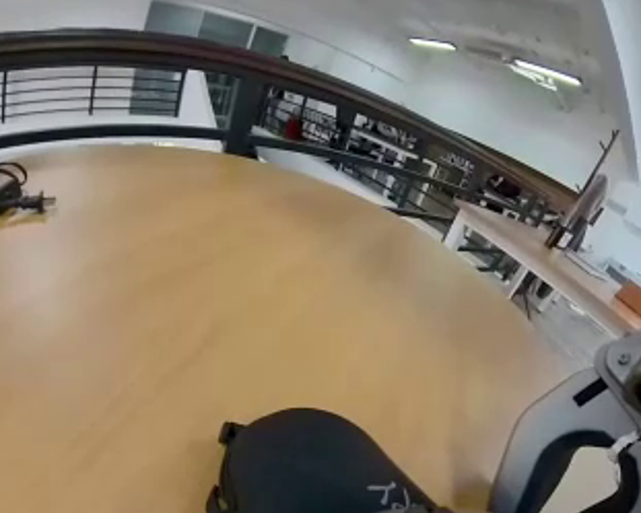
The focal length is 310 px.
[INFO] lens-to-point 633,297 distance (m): 0.81
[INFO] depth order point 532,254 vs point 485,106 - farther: point 485,106
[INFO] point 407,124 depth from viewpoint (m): 1.25
